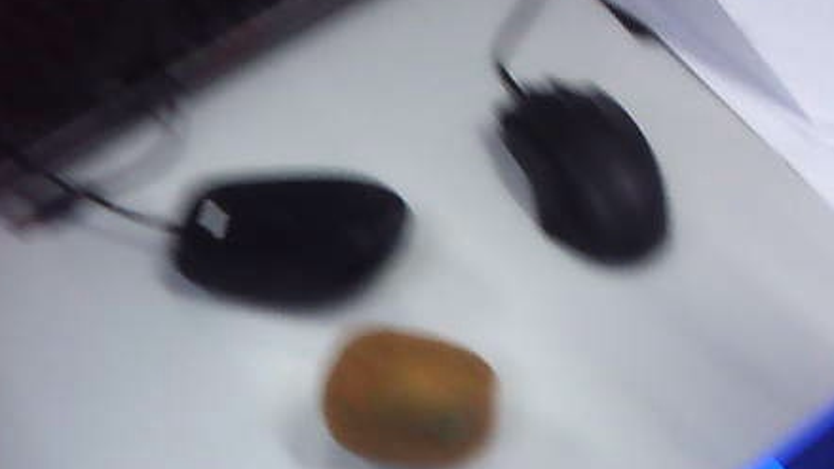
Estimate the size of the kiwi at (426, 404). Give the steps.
True size ~ 6.5 cm
Edge pixels: (323, 382), (494, 419)
Apparent size = sqrt((494 - 323)**2 + (419 - 382)**2) = 175 px
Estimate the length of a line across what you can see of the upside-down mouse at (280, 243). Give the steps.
True size ~ 10.3 cm
Edge pixels: (175, 243), (399, 243)
Apparent size = 399 - 175 = 224 px
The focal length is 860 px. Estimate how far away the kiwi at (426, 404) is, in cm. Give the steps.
Depth = focal length * true size / apparent size = 860 * 6.5 / 175 = 31.9 cm
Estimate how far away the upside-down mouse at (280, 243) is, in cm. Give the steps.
Depth = focal length * true size / apparent size = 860 * 10.3 / 224 = 39.5 cm
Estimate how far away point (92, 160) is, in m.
0.44
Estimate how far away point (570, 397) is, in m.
0.38
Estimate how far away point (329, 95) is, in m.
0.48
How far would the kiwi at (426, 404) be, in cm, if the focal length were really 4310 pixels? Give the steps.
Depth = focal length * true size / apparent size = 4310 * 6.5 / 175 = 160.1 cm
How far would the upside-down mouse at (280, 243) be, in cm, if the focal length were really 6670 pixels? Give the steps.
Depth = focal length * true size / apparent size = 6670 * 10.3 / 224 = 306.7 cm
